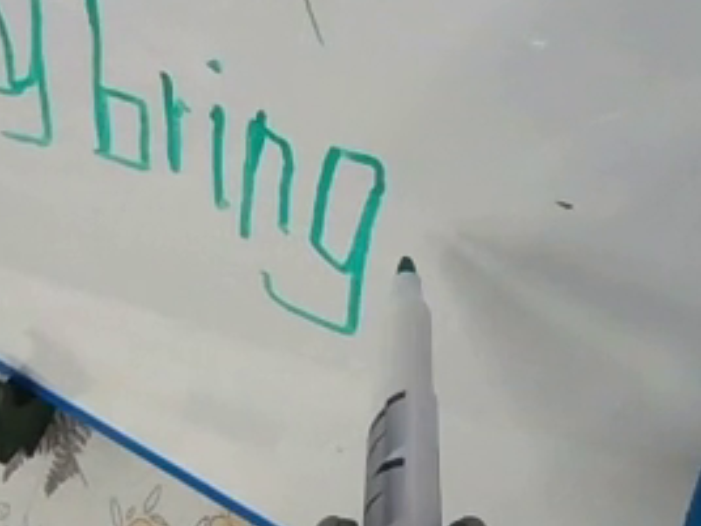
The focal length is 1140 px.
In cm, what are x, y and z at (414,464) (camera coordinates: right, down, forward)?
(0.9, 2.7, 14.8)

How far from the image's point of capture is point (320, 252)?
0.23m

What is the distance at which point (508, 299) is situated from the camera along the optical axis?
7.87 inches

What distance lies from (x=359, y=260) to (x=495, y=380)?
0.04 meters

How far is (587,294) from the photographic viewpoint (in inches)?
7.35

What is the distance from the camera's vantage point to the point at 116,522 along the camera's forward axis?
1.207 feet

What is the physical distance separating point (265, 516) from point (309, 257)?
0.12 meters

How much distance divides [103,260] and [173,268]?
0.089ft

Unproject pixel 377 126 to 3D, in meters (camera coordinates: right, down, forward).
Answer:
(0.005, -0.022, 0.195)

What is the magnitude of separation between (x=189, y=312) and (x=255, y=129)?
7.2 centimetres

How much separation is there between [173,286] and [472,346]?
87mm

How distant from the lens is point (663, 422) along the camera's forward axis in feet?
0.63

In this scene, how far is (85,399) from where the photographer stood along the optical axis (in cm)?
34.3

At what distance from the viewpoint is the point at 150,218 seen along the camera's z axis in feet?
0.85

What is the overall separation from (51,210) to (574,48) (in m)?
0.16

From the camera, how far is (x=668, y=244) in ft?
0.56

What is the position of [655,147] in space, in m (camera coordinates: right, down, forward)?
(0.043, -0.016, 0.161)

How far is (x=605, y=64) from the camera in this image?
0.16 meters
